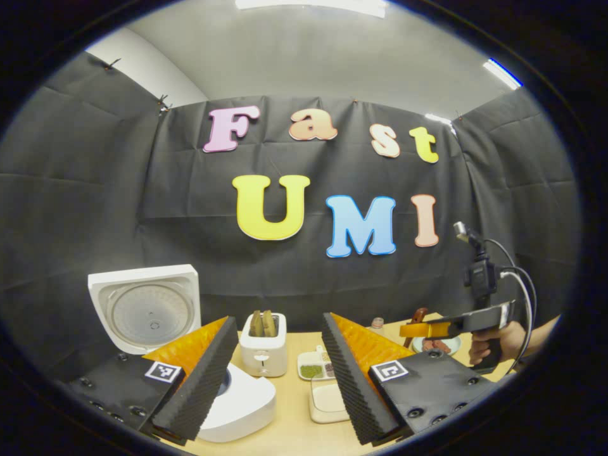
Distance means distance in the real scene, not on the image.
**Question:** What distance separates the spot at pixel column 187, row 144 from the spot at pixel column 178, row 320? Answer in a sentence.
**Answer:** My estimate is 980 millimetres.

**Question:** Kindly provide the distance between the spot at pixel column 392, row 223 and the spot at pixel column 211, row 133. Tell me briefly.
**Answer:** Around 1098 millimetres.

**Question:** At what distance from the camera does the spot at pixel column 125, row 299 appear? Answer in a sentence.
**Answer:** Its depth is about 267 millimetres.

